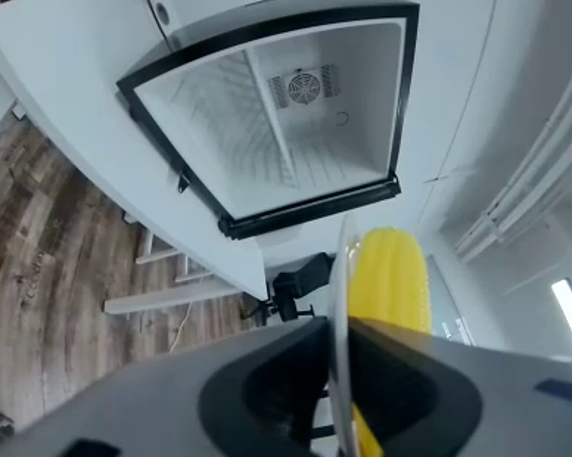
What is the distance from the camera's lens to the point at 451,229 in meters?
2.57

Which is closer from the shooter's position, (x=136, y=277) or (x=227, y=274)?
(x=227, y=274)

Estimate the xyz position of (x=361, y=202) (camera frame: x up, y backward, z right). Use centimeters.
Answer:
(6.6, -54.0, 19.3)

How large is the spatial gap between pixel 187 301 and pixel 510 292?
3291 millimetres

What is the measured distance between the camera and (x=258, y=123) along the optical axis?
1.899 feet

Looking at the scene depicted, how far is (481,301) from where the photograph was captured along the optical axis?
6.556 feet

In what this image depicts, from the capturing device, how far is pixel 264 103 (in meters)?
0.37

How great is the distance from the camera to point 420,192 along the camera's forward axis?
5.868 feet

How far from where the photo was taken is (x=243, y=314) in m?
2.13

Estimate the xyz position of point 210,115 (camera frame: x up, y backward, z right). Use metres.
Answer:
(0.280, -0.527, -0.202)

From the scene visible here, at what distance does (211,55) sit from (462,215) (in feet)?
10.49

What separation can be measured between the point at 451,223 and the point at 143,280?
3.34 meters

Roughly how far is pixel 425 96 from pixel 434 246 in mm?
2284

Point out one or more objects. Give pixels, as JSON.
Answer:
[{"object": "white plate", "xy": [342, 274]}]

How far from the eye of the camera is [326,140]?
626 millimetres

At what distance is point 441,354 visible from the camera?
0.06m

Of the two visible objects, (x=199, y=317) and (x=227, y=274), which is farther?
(x=199, y=317)

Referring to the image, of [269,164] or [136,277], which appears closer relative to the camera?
[269,164]
